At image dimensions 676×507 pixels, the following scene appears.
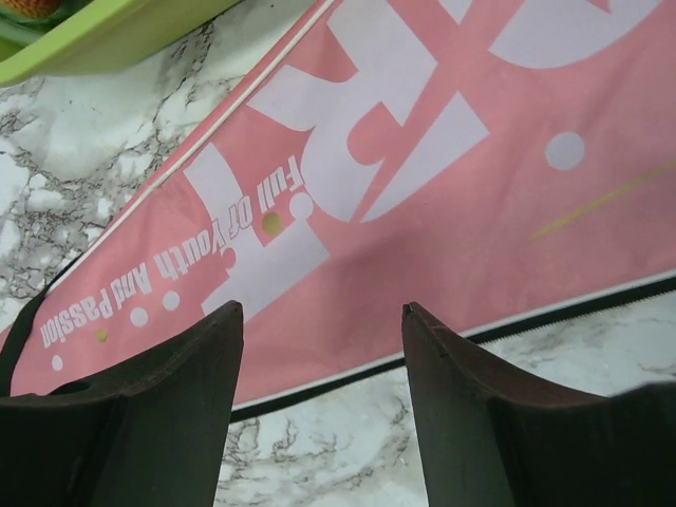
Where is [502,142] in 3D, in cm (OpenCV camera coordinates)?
(7.0, -5.1, 17.9)

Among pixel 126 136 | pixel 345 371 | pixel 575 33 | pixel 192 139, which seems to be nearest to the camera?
pixel 575 33

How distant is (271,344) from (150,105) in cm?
17.0

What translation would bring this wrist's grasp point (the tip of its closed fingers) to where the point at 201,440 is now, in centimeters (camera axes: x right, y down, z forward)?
(-2.8, 2.6, -4.8)

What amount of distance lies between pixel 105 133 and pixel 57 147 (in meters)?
0.044

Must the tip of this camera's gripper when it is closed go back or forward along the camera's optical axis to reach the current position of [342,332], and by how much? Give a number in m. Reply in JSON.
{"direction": "forward", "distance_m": 0.068}

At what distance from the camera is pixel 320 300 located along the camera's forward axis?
21.7 centimetres

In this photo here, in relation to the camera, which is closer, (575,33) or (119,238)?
(575,33)

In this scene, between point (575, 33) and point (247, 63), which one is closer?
point (575, 33)

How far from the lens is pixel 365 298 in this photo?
0.212 meters

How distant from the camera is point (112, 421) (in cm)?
6.3

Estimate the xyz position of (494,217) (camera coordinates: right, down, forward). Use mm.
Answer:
(70, -19, 188)

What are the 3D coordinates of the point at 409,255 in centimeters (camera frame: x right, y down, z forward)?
(3.3, -0.2, 20.2)

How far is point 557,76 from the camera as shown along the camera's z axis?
16.9 cm

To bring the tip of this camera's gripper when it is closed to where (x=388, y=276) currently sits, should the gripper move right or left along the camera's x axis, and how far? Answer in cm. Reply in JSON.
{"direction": "right", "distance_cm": 3.0}

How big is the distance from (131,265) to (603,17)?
0.270 metres

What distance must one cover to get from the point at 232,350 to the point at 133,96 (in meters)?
0.211

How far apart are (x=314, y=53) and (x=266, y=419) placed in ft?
0.745

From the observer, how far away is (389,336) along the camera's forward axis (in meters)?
0.212

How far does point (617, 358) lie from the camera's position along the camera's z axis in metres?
0.210

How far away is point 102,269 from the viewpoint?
0.263m

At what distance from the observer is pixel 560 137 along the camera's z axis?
0.570ft

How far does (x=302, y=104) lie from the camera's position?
0.208 metres

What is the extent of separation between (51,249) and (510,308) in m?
0.320

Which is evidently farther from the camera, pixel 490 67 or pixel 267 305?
pixel 267 305

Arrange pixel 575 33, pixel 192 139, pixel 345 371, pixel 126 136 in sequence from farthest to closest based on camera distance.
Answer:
pixel 126 136
pixel 192 139
pixel 345 371
pixel 575 33

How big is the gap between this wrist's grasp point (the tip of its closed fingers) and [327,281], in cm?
6.5
